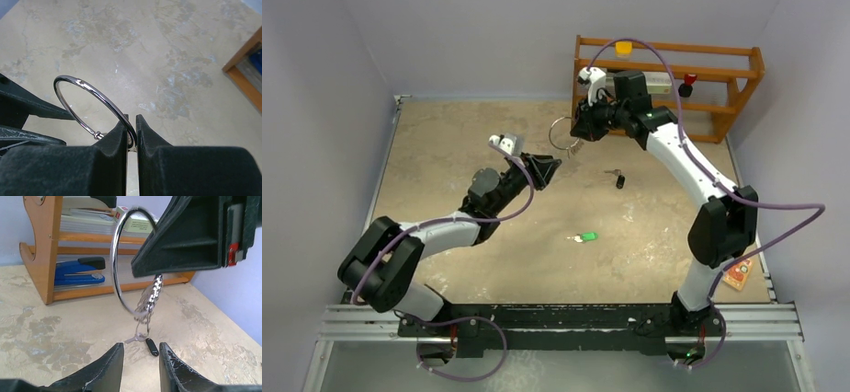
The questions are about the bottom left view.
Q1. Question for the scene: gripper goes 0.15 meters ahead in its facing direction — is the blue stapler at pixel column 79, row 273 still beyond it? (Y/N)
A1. Y

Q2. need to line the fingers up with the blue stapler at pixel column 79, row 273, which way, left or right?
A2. left

